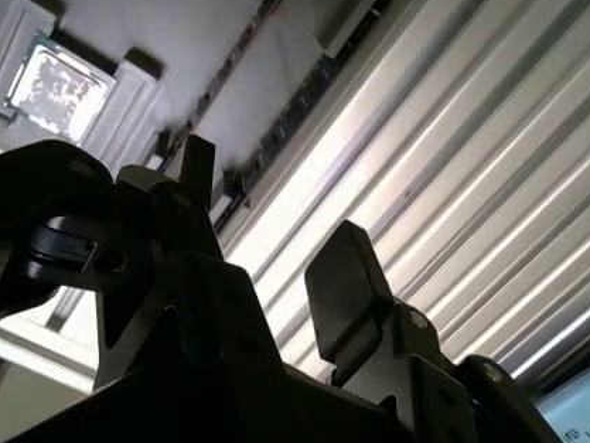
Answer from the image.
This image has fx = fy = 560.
In this picture, how far from the camera is point (304, 327)?
13.0 inches
Point (375, 227) farther than point (227, 346) by?
8.8 inches
Please report the distance between the lens and point (7, 406).
14.1 inches
Any idea how far point (304, 327) is from point (415, 44)?
6.6 inches
does point (374, 119) sit further than 19 inches away from the lens
(yes/no)
no
At what distance from the camera does point (415, 44) appear?
10.0 inches
